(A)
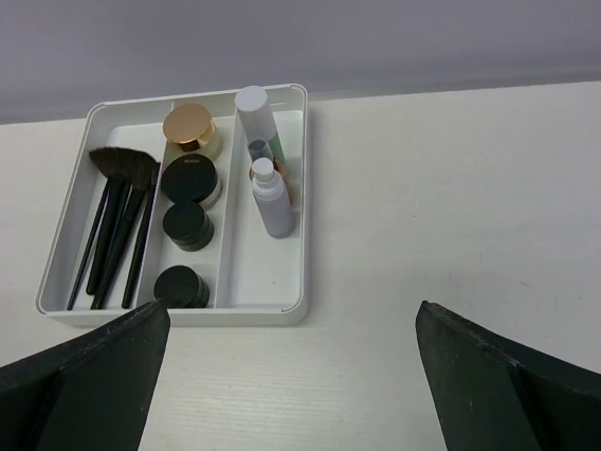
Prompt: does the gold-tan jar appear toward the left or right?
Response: left

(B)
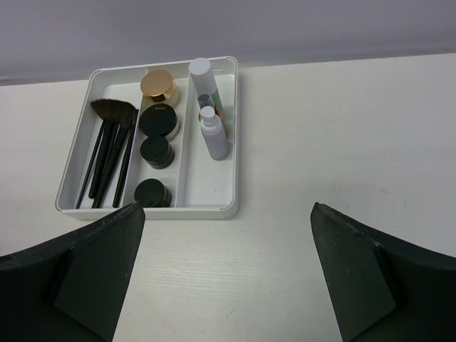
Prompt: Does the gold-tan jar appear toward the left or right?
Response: left

